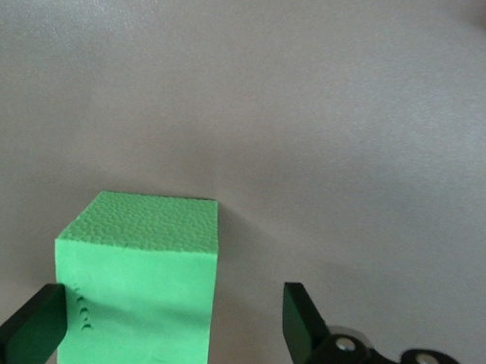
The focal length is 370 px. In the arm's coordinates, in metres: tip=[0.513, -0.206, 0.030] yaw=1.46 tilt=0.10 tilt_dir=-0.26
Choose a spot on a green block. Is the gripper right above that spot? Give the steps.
Green block: pixel (138, 297)
Going straight down, the gripper lands at: (174, 303)
Gap right in the image ~ -0.011 m
Gap up in the image ~ 0.016 m
Image right, in the arm's axes = (cos(yaw), sin(yaw)) = (cos(1.46), sin(1.46)) = (0.111, 0.994)
Image up, in the arm's axes = (-sin(yaw), cos(yaw)) = (-0.994, 0.111)
Move = gap right * image right + gap up * image up = -0.011 * (0.111, 0.994) + 0.016 * (-0.994, 0.111) = (-0.017, -0.009) m
New position = tip + move = (0.513, -0.206) + (-0.017, -0.009) = (0.496, -0.215) m
Distance to move = sqrt((-0.017)**2 + (-0.009)**2) = 0.019 m
Lined up (within 0.02 m)? 0.019 < 0.02, so yes
